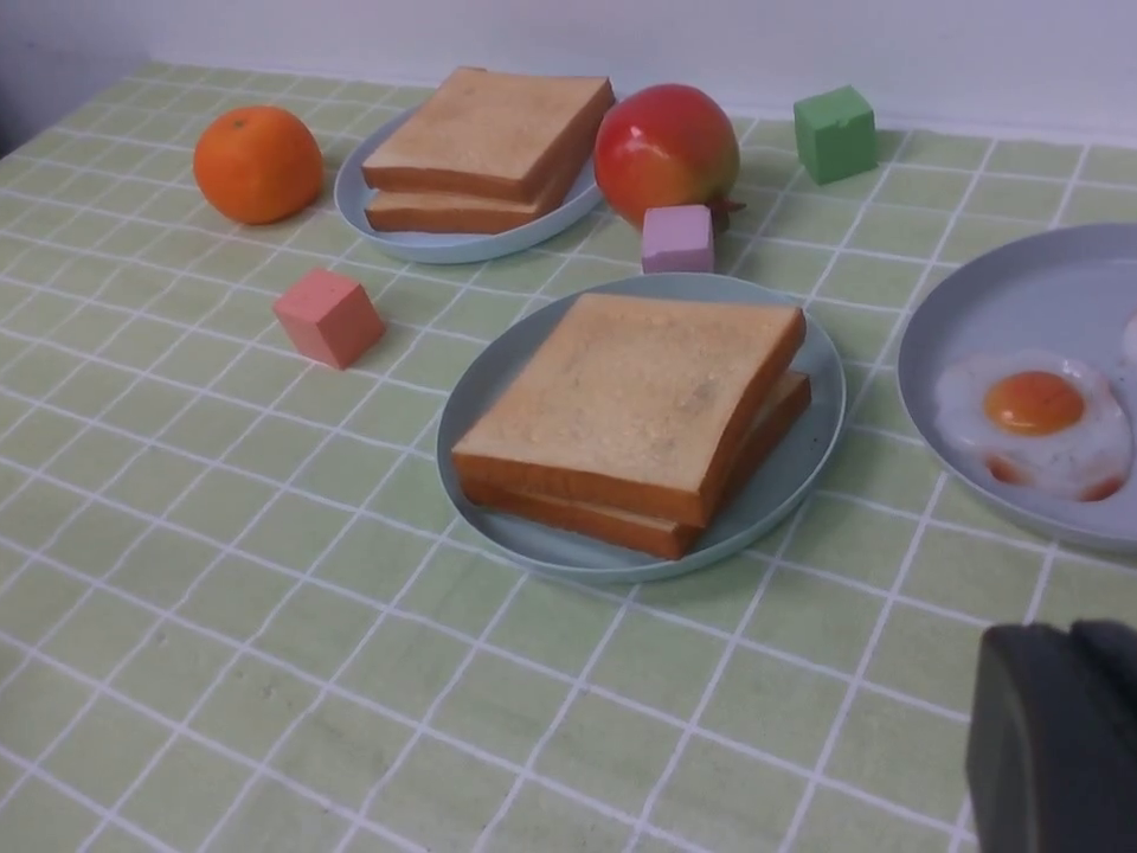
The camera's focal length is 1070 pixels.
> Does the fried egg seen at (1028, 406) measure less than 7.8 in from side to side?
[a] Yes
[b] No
a
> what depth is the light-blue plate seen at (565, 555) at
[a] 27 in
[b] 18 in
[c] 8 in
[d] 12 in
b
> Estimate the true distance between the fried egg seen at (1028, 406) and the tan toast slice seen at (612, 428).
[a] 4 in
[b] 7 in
b
